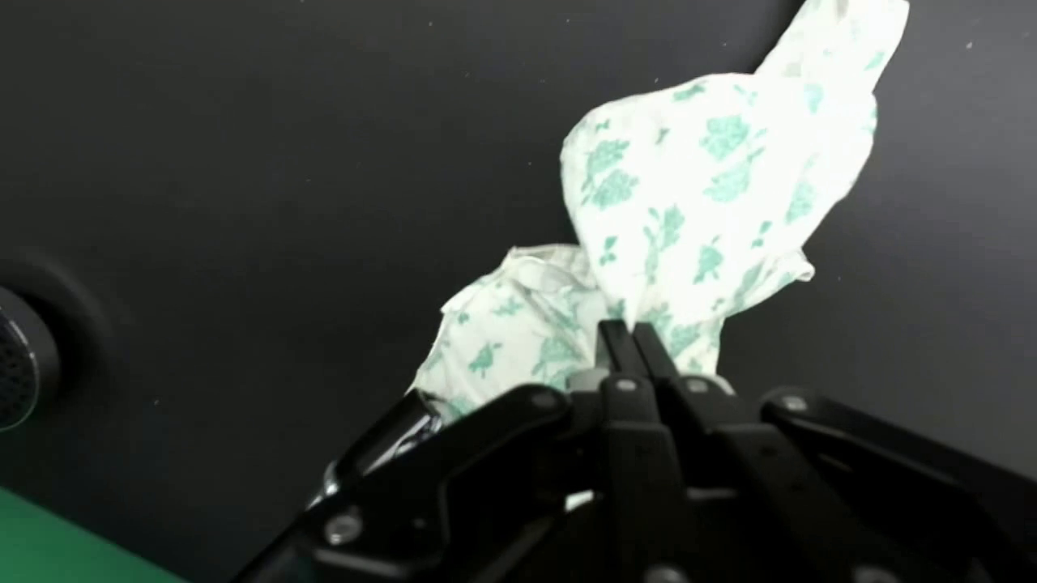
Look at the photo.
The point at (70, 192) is zero centimetres above the tabletop.
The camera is thirty-one centimetres above the tabletop.
